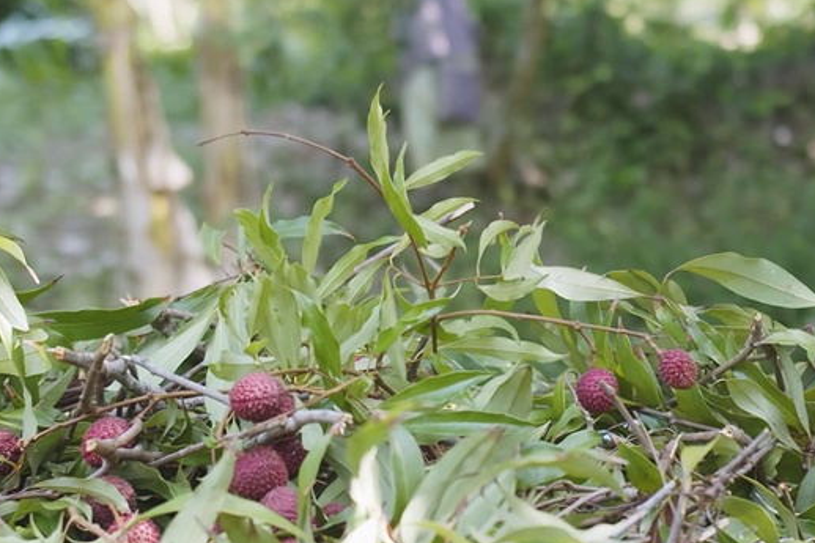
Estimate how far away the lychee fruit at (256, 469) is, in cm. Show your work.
Opposite edges: (231, 478), (289, 478)
True size ≈ 4.0 cm
Size in pixels = 289 - 231 = 58 px
Focal length ≈ 1510 px
Distance = focal length · true size / size in pixels = 1510 · 4.0 / 58 = 104.1 cm
